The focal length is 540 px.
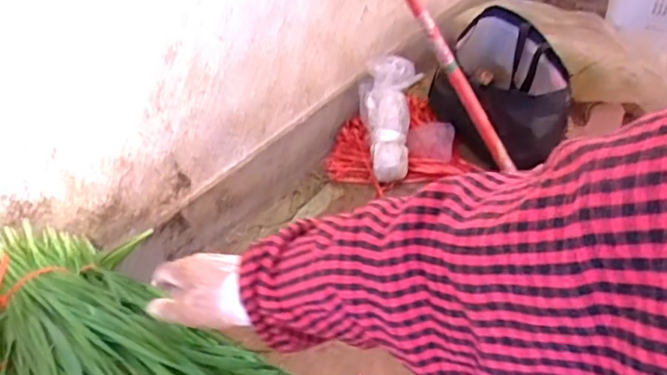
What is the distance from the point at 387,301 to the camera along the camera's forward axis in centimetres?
35.3

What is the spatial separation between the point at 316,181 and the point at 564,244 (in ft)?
3.422

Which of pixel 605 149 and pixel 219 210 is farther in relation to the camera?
pixel 219 210

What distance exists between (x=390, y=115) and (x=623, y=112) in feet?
1.913

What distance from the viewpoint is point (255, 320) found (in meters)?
0.458

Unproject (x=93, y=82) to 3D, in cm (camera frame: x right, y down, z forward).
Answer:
(-35.8, -15.6, 80.4)

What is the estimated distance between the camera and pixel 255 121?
1.105m

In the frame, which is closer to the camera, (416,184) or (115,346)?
(115,346)

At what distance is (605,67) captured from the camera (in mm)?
1228

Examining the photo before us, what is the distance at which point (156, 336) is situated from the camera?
0.590 metres

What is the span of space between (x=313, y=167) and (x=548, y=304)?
1.029 metres

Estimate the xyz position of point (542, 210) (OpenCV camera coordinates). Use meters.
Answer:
(0.098, 0.011, 0.253)

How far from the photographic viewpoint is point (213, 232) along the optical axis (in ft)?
3.639

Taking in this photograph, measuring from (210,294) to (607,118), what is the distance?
1.137 metres

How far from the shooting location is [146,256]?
1.010m

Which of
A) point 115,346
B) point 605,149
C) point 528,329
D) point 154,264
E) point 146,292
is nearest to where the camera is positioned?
point 605,149

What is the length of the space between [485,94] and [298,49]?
0.388m

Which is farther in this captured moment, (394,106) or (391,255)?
(394,106)

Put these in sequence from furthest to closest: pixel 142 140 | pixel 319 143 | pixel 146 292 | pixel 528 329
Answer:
pixel 319 143 > pixel 142 140 > pixel 146 292 > pixel 528 329

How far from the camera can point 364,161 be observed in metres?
1.290

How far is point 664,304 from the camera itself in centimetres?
19.4

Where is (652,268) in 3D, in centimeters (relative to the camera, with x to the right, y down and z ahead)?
(11.8, 3.0, 20.0)

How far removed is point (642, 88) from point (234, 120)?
3.087 ft
